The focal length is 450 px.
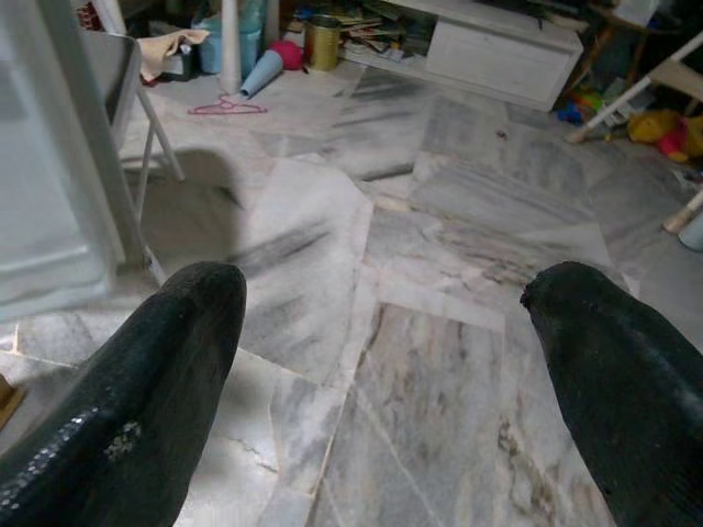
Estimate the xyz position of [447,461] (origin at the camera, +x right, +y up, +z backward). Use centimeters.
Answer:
(17.8, -37.2, -82.3)

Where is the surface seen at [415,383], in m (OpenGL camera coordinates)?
(0.132, -0.254, -0.914)

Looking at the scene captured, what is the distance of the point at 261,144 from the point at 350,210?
1.236 ft

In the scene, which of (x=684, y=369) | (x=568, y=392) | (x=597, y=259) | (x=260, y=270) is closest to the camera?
(x=684, y=369)

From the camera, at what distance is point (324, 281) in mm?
1054

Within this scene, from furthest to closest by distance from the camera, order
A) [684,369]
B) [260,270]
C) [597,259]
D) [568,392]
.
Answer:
1. [597,259]
2. [260,270]
3. [568,392]
4. [684,369]

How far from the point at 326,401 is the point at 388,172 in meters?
0.768

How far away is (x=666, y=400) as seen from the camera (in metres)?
0.063

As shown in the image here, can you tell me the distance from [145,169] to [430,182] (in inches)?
31.65

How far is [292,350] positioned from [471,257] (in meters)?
0.554

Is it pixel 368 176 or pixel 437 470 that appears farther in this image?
pixel 368 176

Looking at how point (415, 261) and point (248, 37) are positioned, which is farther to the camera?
point (248, 37)

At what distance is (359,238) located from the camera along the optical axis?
1.169 meters

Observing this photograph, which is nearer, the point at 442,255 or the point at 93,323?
the point at 93,323

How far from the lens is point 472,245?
1.226 meters

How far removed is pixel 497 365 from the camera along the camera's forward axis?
0.977 meters

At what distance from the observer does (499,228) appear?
4.239 ft

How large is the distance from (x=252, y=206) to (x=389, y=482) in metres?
0.738

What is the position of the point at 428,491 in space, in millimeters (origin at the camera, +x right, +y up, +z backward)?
(137, -406, -784)

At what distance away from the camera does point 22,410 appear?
29.85 inches

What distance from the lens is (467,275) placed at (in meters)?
1.146

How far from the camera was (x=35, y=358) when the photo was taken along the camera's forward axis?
32.33 inches

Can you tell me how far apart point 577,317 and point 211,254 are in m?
1.037
